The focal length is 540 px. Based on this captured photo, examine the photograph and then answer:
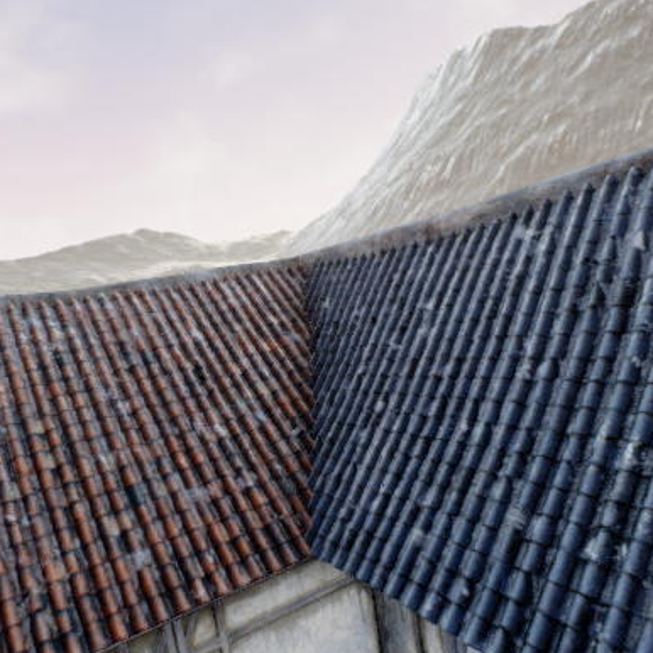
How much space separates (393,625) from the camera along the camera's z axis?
5.83 m

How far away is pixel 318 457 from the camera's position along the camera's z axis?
19.3 feet

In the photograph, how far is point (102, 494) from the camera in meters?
4.91

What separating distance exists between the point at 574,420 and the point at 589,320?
80 centimetres

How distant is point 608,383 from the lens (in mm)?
4053

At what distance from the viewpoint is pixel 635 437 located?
367 centimetres

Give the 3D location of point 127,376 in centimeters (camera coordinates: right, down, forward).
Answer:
(-234, 59, 606)

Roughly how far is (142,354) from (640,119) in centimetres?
8830

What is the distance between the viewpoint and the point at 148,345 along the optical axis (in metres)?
6.55

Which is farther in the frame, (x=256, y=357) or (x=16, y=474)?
(x=256, y=357)

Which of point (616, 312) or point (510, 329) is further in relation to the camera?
point (510, 329)

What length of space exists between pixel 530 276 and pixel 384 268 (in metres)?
2.15

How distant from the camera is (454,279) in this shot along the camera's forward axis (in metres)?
5.82

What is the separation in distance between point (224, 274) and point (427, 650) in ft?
17.8

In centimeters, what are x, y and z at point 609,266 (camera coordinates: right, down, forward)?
(211, -42, 451)

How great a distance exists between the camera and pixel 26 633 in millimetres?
3844

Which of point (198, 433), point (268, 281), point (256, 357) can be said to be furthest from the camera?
point (268, 281)

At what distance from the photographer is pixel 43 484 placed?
4.75m

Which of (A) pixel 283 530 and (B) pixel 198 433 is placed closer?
(A) pixel 283 530

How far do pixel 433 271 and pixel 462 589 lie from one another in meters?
3.34

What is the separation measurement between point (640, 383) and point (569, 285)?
110 cm

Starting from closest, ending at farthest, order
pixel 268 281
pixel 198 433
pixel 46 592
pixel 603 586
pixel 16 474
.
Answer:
pixel 603 586 → pixel 46 592 → pixel 16 474 → pixel 198 433 → pixel 268 281

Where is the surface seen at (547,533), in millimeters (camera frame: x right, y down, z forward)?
(1438, 1389, 3707)
